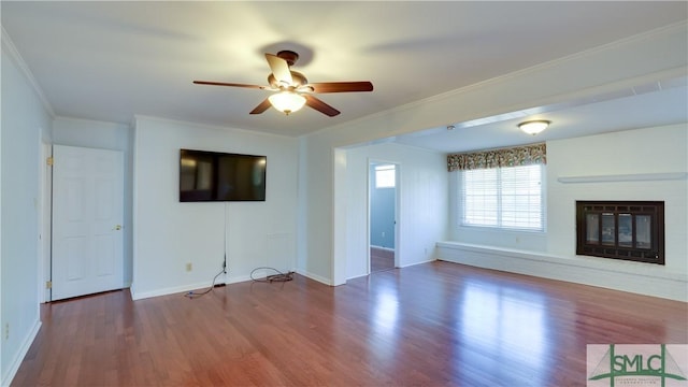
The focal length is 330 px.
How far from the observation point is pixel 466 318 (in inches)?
144

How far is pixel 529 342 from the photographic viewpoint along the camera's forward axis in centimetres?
306

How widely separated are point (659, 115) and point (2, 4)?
250 inches

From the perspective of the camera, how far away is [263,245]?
5457 mm

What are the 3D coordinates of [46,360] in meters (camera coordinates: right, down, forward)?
(-2.43, 1.37, 2.69)

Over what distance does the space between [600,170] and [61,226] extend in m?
7.91

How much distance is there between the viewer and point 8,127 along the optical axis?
240 cm

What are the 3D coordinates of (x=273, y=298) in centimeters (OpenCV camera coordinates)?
(-93, 139, 435)

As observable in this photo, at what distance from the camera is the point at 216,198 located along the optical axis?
15.9 ft

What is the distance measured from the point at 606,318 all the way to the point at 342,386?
322cm

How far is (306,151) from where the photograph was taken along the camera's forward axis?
569cm

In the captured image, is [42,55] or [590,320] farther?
[590,320]

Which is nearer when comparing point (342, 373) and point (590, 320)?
point (342, 373)

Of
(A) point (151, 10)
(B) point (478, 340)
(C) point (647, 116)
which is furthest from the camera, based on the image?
(C) point (647, 116)

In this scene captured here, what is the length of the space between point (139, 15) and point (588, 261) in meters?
6.34

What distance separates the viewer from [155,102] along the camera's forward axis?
3709mm

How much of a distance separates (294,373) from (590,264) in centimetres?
495

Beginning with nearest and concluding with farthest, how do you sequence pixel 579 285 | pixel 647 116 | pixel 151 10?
pixel 151 10 → pixel 647 116 → pixel 579 285

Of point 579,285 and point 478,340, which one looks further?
point 579,285

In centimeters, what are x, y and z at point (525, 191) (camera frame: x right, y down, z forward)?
(350, -3, 636)

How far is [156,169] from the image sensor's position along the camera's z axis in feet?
14.7

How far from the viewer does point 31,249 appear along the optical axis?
124 inches

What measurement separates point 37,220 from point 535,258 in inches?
273
